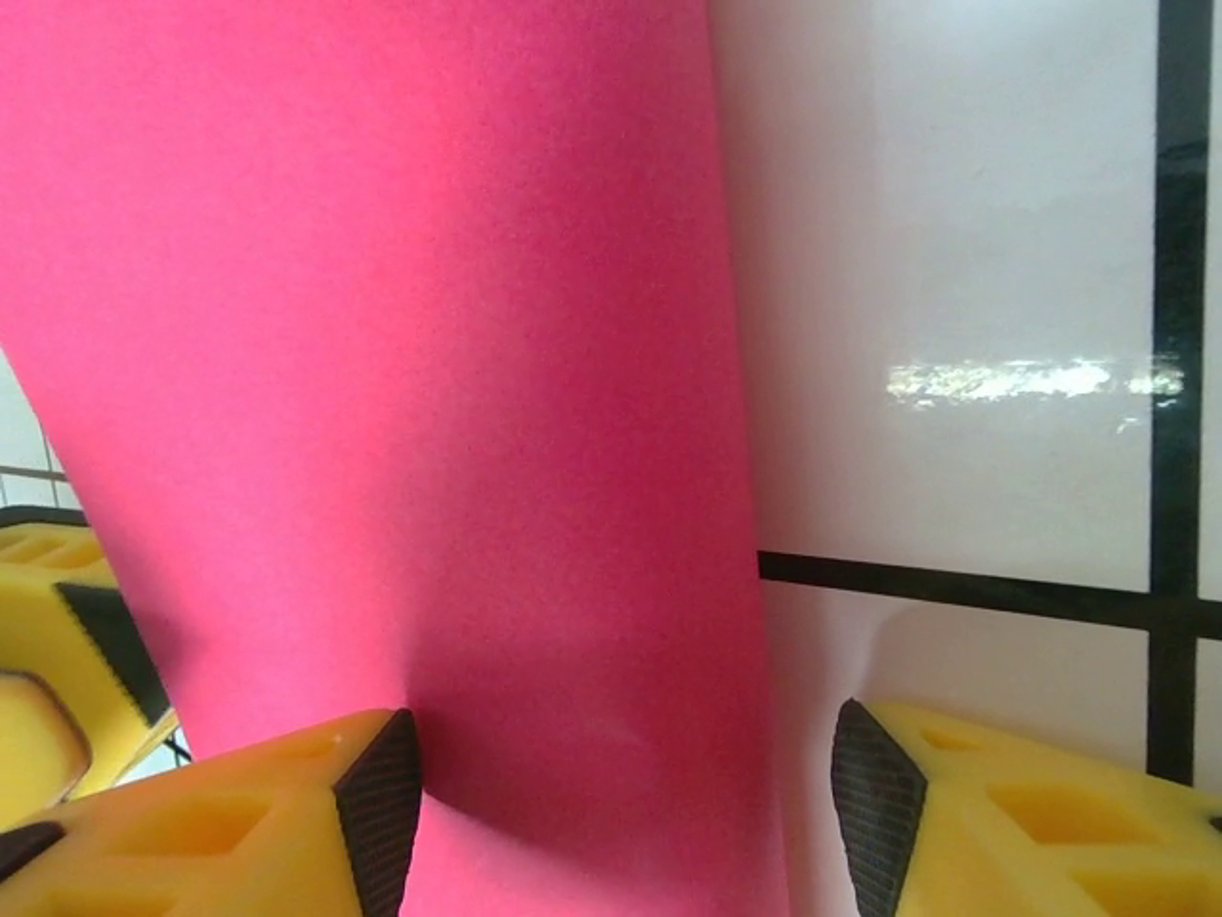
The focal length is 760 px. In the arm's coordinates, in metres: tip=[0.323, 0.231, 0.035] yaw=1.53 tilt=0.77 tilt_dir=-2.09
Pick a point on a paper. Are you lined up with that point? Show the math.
Paper: at (382, 285)
Spot straight below the gripper: (665, 722)
Error right in the image ≈ -0.026 m
Error up in the image ≈ 0.057 m
Image right, in the arm's axes = (cos(yaw), sin(yaw)) = (cos(1.53), sin(1.53)) = (0.041, 0.999)
Image up, in the arm's axes = (-sin(yaw), cos(yaw)) = (-0.999, 0.041)
Move = error right × image right + error up × image up = -0.026 × (0.041, 0.999) + 0.057 × (-0.999, 0.041) = (-0.058, -0.024) m
Goal = tip + move = (0.323, 0.231) + (-0.058, -0.024) = (0.265, 0.207) m
Distance to move = √((-0.058)² + (-0.024)²) = 0.063 m
Lined up (within 0.02 m)? 0.063 ≥ 0.02, so no
